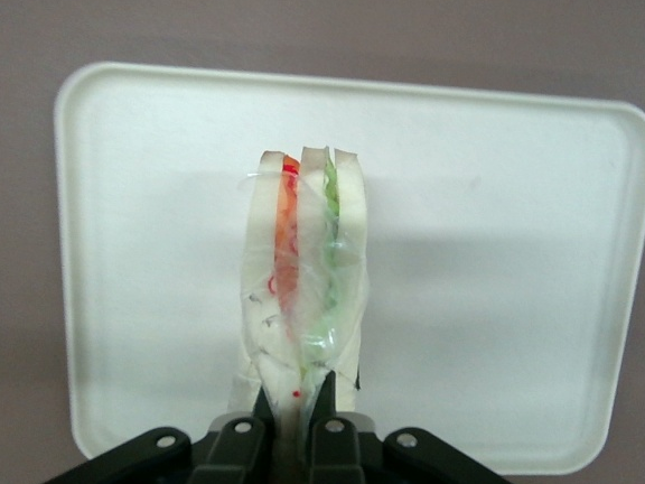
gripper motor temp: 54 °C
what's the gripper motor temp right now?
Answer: 54 °C
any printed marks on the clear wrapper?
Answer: Yes, there are a few small red marks on it.
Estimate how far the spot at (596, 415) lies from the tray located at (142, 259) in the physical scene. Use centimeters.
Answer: 34.4 cm
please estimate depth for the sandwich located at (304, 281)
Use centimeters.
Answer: 14.4 cm
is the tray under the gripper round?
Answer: no, it's rectangular with rounded corners
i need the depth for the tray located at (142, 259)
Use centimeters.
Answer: 28.3 cm
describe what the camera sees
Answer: A black gripper is at a wrapped sandwich with red and green fillings, over a white tray on a grey-brown surface.
